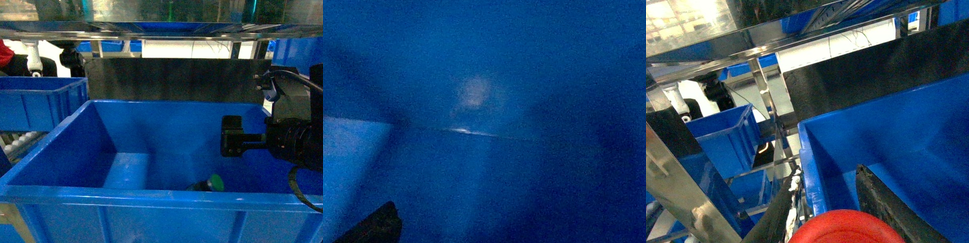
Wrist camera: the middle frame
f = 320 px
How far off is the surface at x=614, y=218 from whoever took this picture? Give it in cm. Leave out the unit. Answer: 27.5
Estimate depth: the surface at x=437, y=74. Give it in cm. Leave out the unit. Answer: 31.7
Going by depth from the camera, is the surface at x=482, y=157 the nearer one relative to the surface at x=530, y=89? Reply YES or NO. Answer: NO.
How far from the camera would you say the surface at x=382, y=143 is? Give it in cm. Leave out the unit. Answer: 37.8
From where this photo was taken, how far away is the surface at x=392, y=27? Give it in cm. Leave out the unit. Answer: 28.8
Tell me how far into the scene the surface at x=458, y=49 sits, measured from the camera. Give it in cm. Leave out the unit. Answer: 28.7
